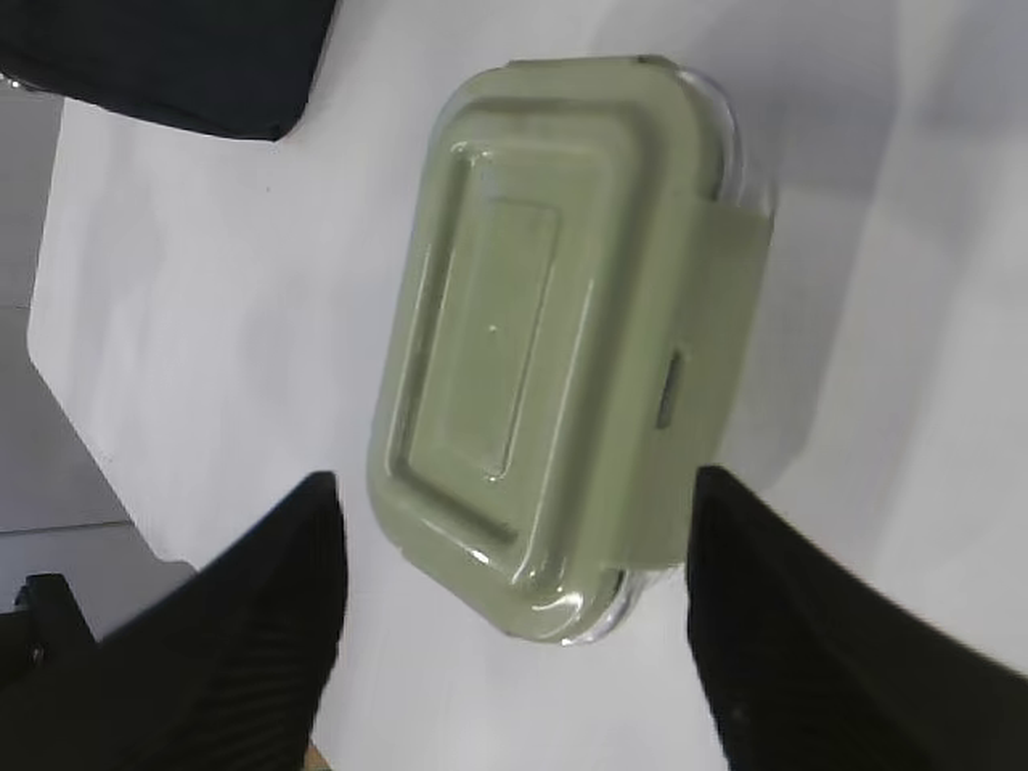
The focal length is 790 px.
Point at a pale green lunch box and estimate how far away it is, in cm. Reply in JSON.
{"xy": [587, 257], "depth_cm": 18.3}
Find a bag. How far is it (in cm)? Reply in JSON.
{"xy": [222, 68], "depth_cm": 38.4}
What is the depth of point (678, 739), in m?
0.225
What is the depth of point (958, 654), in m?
0.073
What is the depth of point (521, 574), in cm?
19.4
